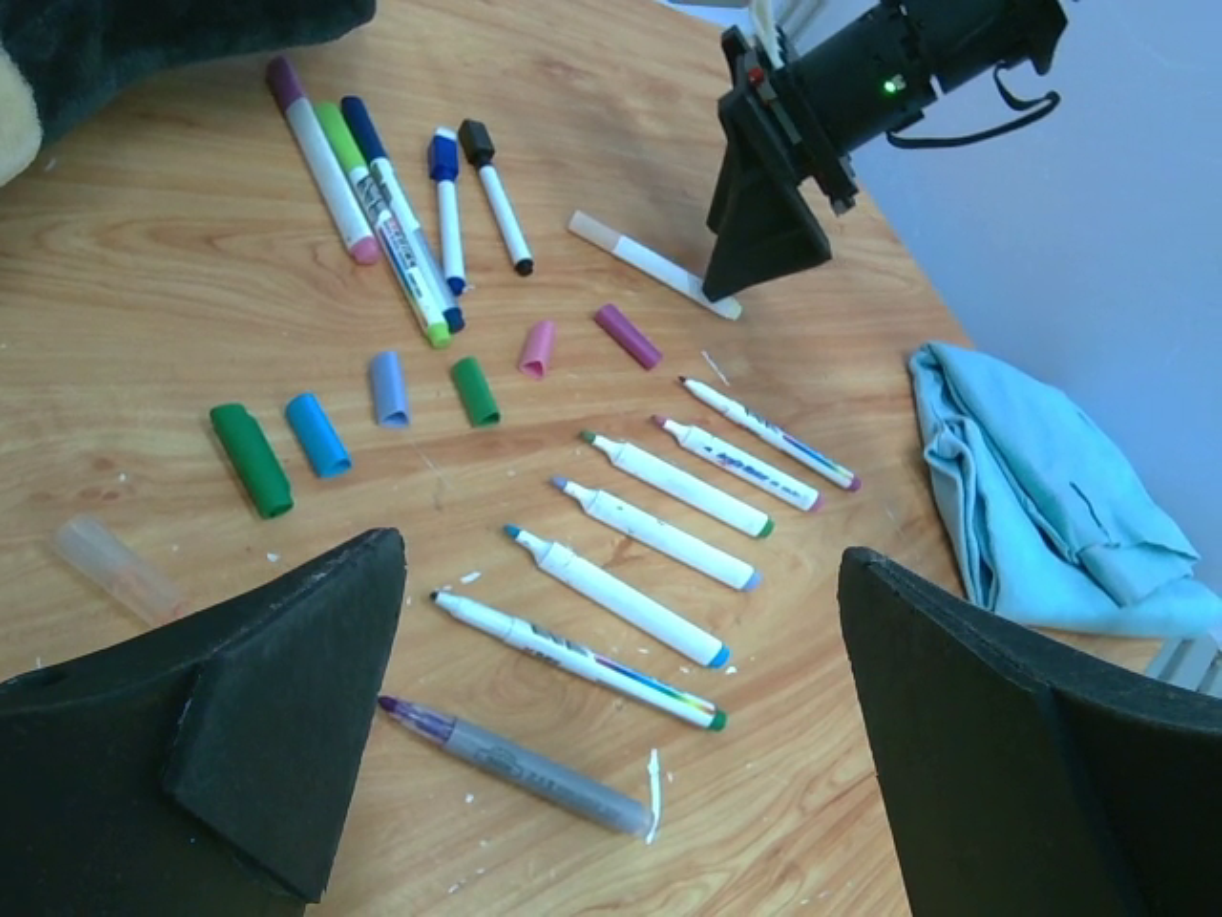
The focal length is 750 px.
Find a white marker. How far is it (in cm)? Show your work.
Position in the image: (558, 562)
Endpoints: (504, 528), (724, 660)
Size in pixels = sqrt((724 - 504)^2 + (660 - 528)^2) = 257 px
Real size ≈ 10.9 cm
Distance = focal length * real size / size in pixels = 750 * 10.9 / 257 = 31.8 cm
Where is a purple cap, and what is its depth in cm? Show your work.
Position in the image: (608, 316)
Endpoints: (600, 308), (655, 363)
Size in pixels = sqrt((655 - 600)^2 + (363 - 308)^2) = 78 px
Real size ≈ 4.2 cm
Distance = focal length * real size / size in pixels = 750 * 4.2 / 78 = 40.4 cm
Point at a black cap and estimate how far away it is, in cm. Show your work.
Position in the image: (472, 134)
Endpoints: (468, 121), (485, 164)
Size in pixels = sqrt((485 - 468)^2 + (164 - 121)^2) = 46 px
Real size ≈ 2.7 cm
Distance = focal length * real size / size in pixels = 750 * 2.7 / 46 = 44.0 cm
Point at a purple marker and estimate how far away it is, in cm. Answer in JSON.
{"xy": [281, 81], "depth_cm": 35.6}
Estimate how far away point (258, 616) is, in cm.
9.8
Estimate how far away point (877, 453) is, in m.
0.499
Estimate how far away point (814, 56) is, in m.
0.380
